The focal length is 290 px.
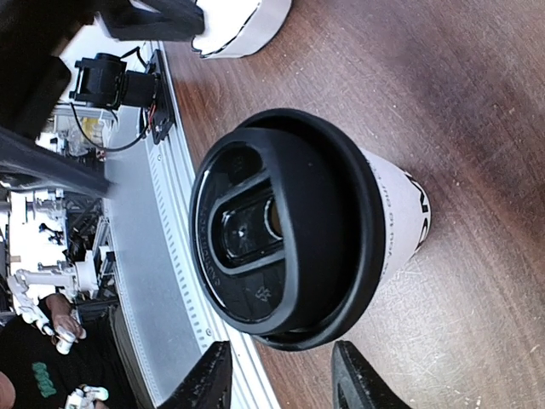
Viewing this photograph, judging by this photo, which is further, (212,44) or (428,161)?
(212,44)

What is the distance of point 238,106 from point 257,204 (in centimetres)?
23.1

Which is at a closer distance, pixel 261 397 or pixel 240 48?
pixel 240 48

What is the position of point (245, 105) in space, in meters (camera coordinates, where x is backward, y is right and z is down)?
(-0.285, -0.032, -0.100)

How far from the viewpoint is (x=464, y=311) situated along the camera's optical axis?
0.142 metres

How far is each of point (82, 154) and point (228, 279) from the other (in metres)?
1.005

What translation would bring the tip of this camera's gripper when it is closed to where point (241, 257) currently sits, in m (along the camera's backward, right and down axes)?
(-0.003, -0.013, -0.036)

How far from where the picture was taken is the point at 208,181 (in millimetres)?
105

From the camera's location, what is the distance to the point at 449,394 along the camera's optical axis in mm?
141

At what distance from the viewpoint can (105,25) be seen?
0.388 feet

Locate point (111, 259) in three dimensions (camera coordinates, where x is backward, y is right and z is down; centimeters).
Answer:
(-69.7, -45.6, 15.7)

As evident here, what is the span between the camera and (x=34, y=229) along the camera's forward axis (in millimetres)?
2684

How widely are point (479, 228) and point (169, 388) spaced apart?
0.598 metres

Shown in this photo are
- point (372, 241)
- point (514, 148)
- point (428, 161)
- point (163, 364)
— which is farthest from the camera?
point (163, 364)

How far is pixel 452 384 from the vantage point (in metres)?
0.141

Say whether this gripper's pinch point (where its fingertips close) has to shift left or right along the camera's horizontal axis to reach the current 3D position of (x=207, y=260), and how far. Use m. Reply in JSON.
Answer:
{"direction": "left", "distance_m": 0.028}

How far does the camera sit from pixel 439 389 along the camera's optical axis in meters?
0.147

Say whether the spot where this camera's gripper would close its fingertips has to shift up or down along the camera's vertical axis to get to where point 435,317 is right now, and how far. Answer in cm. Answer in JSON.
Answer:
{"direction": "down", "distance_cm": 1.9}

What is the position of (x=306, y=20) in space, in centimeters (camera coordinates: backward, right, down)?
(-22.5, 2.7, -16.4)

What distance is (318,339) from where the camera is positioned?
80 mm

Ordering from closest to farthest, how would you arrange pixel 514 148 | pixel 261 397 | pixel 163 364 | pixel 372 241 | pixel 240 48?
pixel 372 241, pixel 514 148, pixel 240 48, pixel 261 397, pixel 163 364

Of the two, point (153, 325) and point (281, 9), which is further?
point (153, 325)

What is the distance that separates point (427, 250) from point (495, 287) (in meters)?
0.051

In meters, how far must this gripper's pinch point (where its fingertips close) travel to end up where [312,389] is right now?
0.182

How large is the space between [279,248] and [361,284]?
0.98 inches

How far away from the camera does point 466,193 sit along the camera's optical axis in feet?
0.474

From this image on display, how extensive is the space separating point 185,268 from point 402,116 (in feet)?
1.091
